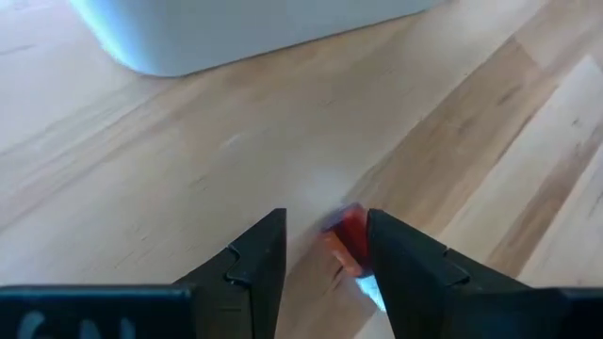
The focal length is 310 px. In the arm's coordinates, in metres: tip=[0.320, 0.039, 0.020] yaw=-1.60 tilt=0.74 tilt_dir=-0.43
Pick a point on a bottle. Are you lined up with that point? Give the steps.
Bottle: at (350, 239)
Spot straight below the gripper: (312, 232)
Gap right in the picture ≈ 0.011 m
Gap up in the picture ≈ -0.004 m
Picture right, in the arm's axes = (cos(yaw), sin(yaw)) = (cos(-1.60), sin(-1.60)) = (-0.029, -1.000)
Picture up, in the arm's axes = (-sin(yaw), cos(yaw)) = (1.000, -0.029)
Move = gap right · picture right + gap up · picture up = 0.011 · (-0.029, -1.000) + (-0.004) · (1.000, -0.029) = (-0.004, -0.011) m
Target = tip + move = (0.320, 0.039) + (-0.004, -0.011) = (0.316, 0.028) m
Length of the move = √((-0.004)² + (-0.011)²) = 0.012 m
Lined up (within 0.02 m)? 0.012 < 0.02, so yes
